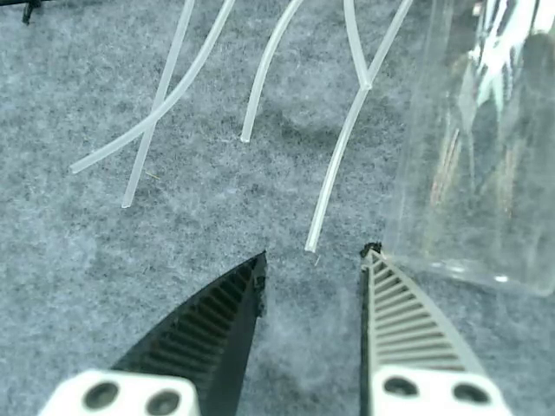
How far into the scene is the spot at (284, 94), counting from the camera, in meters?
0.138 m

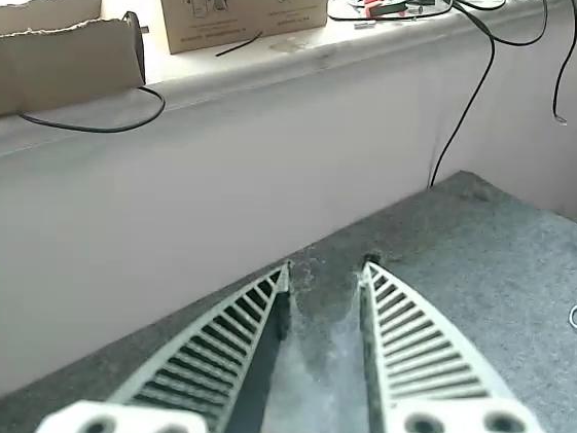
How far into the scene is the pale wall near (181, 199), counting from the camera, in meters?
0.476 m

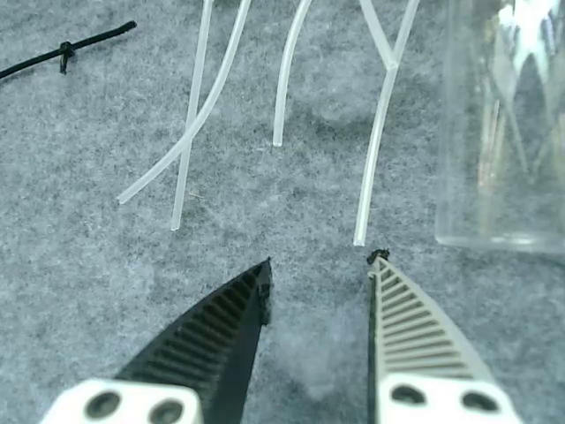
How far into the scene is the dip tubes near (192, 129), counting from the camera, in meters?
0.151 m

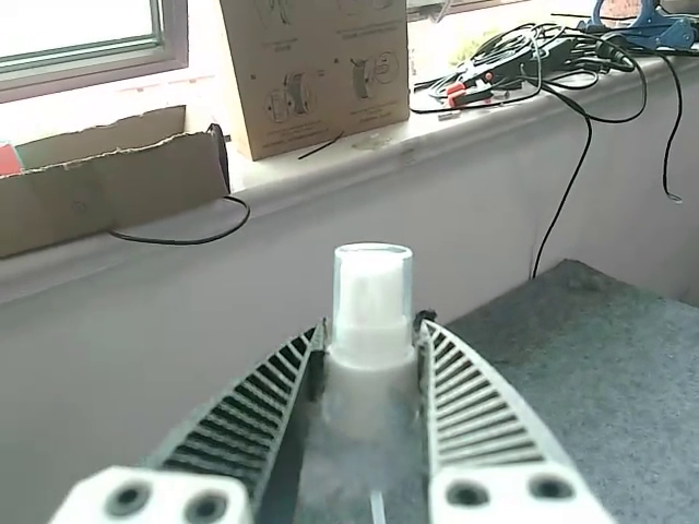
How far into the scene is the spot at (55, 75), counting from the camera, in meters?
0.705 m

